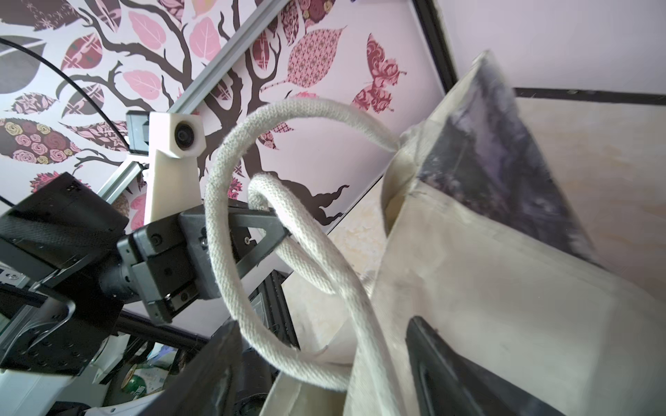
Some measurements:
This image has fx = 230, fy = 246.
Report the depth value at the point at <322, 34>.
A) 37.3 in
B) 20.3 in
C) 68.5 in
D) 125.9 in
B)
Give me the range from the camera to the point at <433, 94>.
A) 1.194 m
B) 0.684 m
B)
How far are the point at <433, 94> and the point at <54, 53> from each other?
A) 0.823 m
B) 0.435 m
A)
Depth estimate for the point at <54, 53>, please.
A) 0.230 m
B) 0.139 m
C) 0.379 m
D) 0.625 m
C)
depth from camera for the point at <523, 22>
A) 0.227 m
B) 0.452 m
B)
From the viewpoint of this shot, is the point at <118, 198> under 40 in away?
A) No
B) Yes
B)
